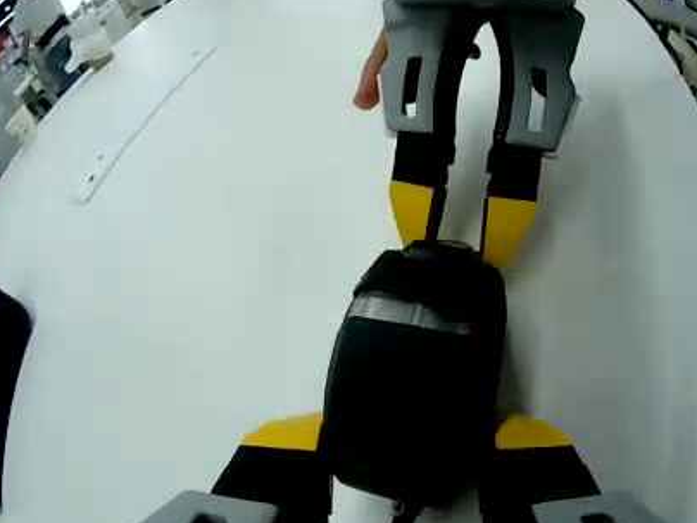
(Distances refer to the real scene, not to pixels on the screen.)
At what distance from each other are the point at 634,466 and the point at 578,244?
0.426 feet

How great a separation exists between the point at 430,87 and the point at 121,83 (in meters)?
0.631

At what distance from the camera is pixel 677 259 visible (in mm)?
153

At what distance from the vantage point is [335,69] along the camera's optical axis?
1.055 feet

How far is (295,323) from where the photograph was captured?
0.199 metres

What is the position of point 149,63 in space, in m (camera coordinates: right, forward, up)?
(-0.381, 0.520, 0.344)

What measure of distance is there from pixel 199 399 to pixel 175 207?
0.158m

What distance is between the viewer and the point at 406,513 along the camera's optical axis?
130 millimetres

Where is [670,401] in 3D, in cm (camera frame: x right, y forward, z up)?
(16.0, 12.2, -7.7)

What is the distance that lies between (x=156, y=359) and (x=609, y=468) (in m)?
0.266

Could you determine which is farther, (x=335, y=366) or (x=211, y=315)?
(x=211, y=315)

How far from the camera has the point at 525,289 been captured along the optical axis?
0.575ft

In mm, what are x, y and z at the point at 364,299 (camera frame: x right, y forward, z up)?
(4, 92, -10)

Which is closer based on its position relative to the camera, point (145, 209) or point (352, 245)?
point (352, 245)

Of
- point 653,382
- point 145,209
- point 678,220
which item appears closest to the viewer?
point 653,382

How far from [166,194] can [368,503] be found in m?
0.277

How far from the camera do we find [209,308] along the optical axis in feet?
0.715

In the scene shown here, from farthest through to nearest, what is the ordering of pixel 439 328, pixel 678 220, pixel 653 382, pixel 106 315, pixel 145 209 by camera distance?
1. pixel 145 209
2. pixel 106 315
3. pixel 678 220
4. pixel 653 382
5. pixel 439 328

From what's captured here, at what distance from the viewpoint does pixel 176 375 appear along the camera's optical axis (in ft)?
0.659

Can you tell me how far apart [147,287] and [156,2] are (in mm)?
5797

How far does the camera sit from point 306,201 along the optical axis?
0.240 m

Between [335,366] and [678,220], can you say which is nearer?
[335,366]

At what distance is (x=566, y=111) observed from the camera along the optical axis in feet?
0.405
